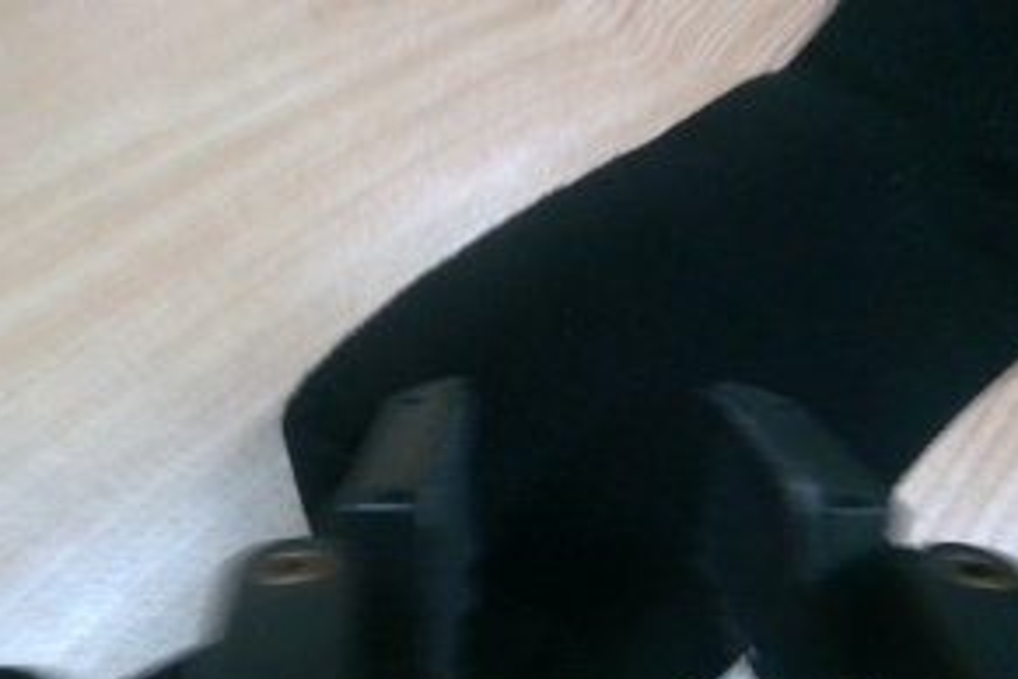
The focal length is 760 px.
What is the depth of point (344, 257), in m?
0.150
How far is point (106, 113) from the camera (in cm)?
16.1
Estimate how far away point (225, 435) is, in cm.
13.3
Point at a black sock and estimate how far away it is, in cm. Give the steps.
Location: (841, 246)
Opposite edges: (634, 155), (908, 460)
Size in the image = √((908 - 634)² + (460 - 155)²) = 410 px
Actual size ≈ 8.3 cm
Depth = focal length × actual size / size in the image = 760 × 8.3 / 410 = 15.4 cm
